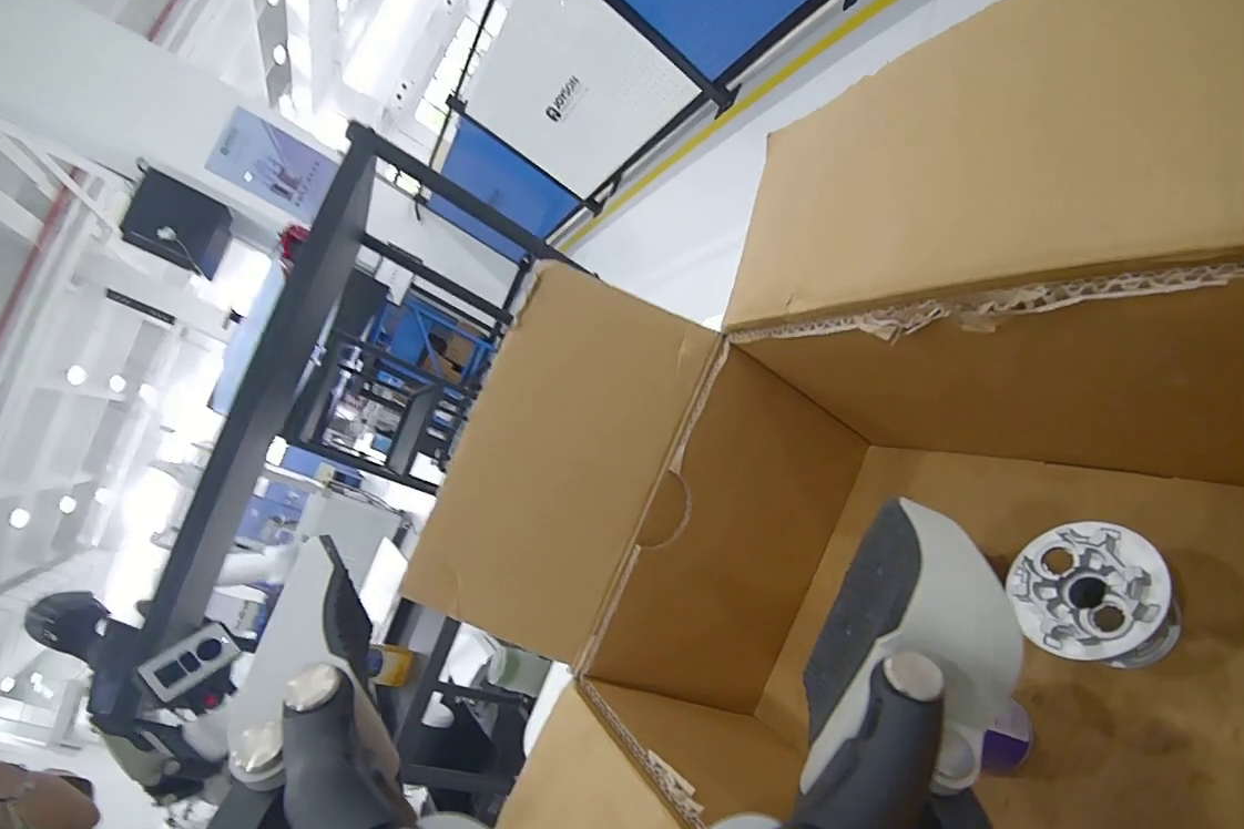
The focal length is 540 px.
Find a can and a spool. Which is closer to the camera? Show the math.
Can: at (1010, 740), depth ~ 24.4 cm
Spool: at (1093, 596), depth ~ 20.7 cm
Depths: 20.7 < 24.4
Closer: spool
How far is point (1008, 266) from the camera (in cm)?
17.8
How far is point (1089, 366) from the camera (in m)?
0.19
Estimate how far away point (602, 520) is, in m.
0.33
